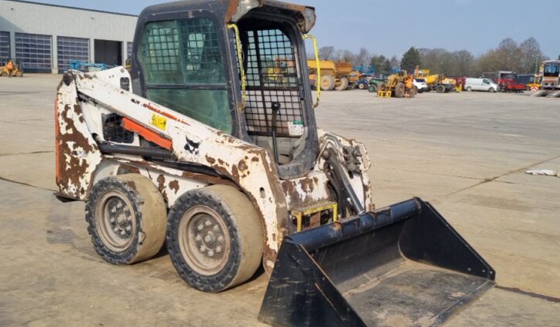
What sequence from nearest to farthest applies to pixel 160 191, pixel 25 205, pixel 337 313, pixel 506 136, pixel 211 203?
pixel 337 313, pixel 211 203, pixel 160 191, pixel 25 205, pixel 506 136

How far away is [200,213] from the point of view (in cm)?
451

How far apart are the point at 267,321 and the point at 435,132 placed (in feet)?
51.0

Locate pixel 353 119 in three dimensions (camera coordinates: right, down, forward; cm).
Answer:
(275, -164, 2245)

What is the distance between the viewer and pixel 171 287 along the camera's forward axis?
4669mm

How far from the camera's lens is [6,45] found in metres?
66.3

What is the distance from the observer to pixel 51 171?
31.4 feet

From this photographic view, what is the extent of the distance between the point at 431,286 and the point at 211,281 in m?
1.74

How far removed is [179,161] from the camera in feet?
15.8

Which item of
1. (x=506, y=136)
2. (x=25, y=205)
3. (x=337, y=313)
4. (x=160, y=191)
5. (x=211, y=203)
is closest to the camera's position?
(x=337, y=313)

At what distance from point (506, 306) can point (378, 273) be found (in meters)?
1.00

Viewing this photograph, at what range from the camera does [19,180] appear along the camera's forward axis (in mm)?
8730

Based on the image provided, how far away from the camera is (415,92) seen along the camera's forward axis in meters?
44.1

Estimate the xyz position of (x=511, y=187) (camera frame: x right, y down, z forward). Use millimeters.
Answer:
(3735, 384, 9706)

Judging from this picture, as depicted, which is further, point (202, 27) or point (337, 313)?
point (202, 27)

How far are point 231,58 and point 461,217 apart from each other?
4.10 metres

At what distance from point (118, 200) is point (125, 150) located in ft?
1.45

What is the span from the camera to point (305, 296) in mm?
3789

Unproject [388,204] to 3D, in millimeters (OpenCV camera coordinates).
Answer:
(1437, 542, 7991)

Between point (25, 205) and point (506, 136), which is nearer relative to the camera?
point (25, 205)

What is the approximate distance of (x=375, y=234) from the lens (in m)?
4.85

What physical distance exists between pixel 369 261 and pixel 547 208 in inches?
176

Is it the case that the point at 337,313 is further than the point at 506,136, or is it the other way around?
the point at 506,136
